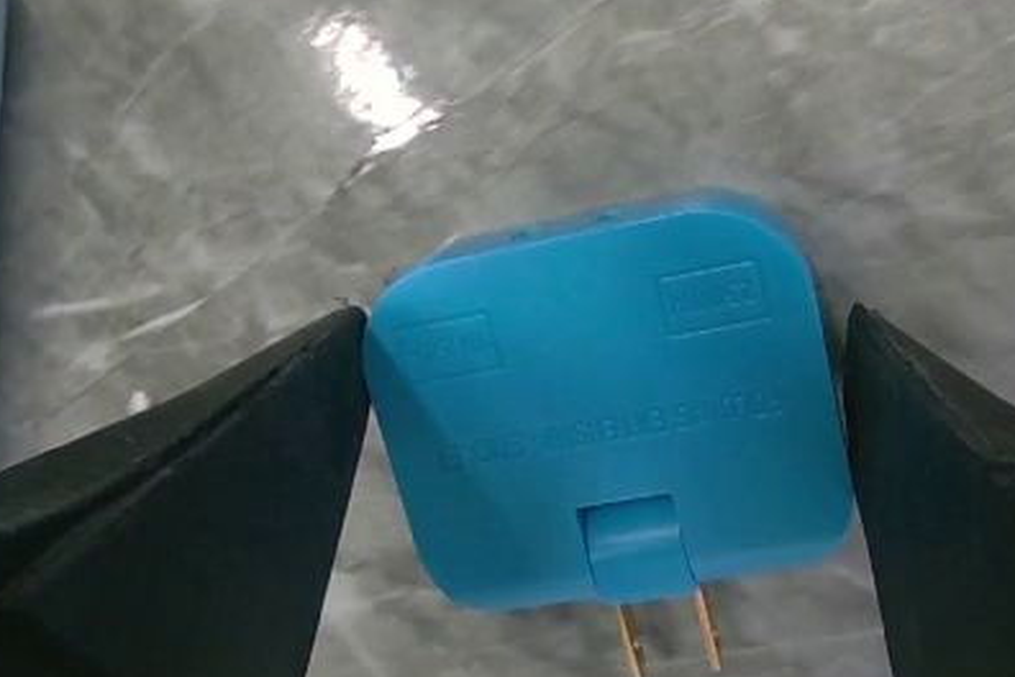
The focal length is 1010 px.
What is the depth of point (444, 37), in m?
0.149
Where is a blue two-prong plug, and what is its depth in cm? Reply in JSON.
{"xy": [606, 393], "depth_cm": 13.7}
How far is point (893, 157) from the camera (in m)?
0.145
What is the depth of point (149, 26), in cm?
15.4
